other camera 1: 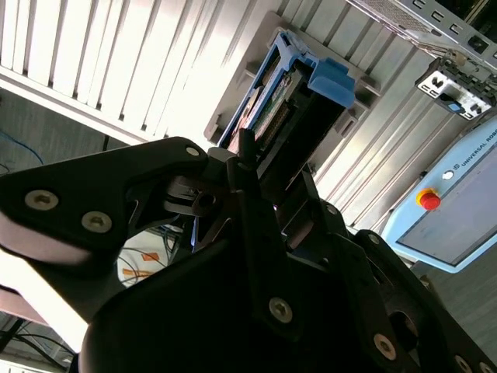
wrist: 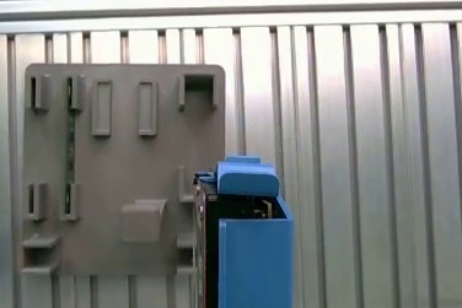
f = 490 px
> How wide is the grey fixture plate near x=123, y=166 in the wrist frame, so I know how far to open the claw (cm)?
The estimated width of the grey fixture plate near x=123, y=166 in the wrist frame is 18.3cm.
